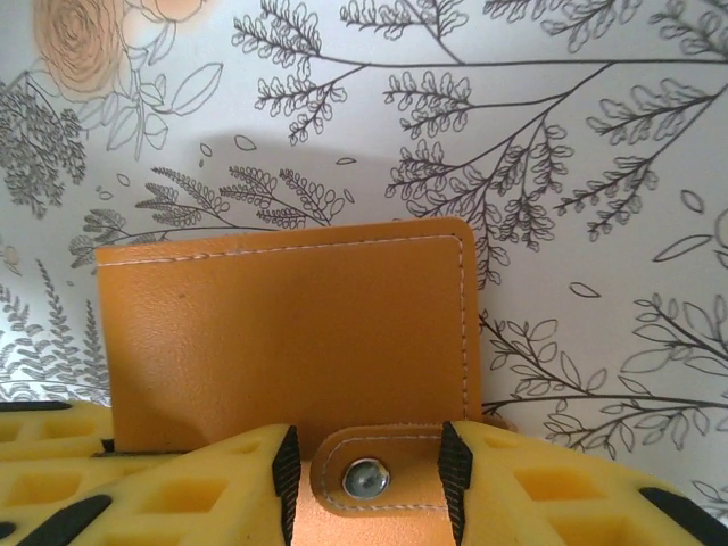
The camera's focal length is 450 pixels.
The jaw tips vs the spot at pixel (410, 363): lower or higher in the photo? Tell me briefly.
The jaw tips are lower in the photo.
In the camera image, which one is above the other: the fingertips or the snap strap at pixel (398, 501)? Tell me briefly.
The fingertips appear above the snap strap at pixel (398, 501) in the camera image.
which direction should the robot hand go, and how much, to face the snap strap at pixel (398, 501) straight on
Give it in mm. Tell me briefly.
Just 5 mm right and 11 mm down.
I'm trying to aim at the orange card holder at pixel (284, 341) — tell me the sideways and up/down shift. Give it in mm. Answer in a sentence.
That's 18 mm left and 19 mm up.
